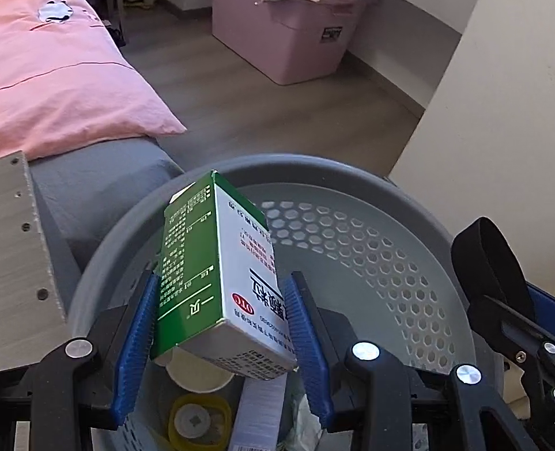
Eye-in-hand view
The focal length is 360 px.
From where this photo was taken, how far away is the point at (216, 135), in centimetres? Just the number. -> 120.1
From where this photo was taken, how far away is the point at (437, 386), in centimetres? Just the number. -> 7.6
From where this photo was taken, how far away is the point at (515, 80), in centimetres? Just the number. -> 66.5
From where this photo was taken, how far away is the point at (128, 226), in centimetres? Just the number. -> 17.6
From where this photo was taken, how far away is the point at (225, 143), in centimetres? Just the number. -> 118.8
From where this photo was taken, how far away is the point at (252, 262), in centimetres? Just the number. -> 11.9
